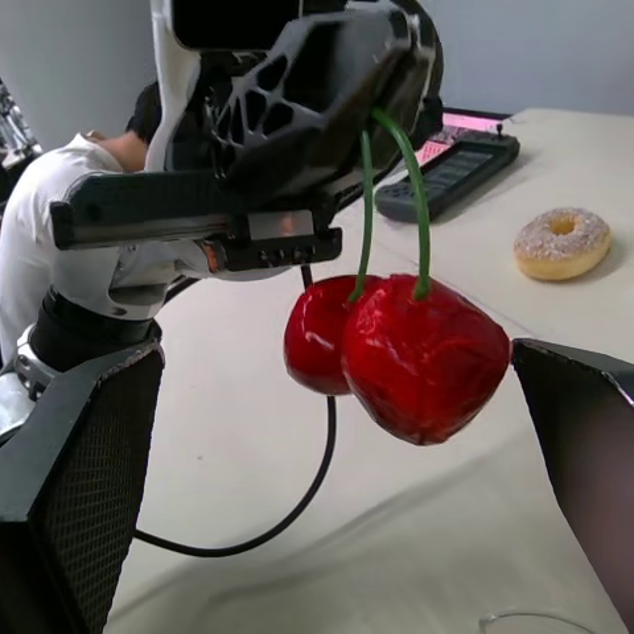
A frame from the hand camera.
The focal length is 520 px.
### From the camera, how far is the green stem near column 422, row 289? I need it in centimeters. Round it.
About 8 centimeters.

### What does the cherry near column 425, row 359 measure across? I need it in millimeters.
About 25 millimeters.

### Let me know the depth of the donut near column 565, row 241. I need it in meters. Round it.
About 0.45 meters.

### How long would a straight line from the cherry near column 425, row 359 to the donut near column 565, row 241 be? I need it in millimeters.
About 436 millimeters.

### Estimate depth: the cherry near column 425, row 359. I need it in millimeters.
About 77 millimeters.

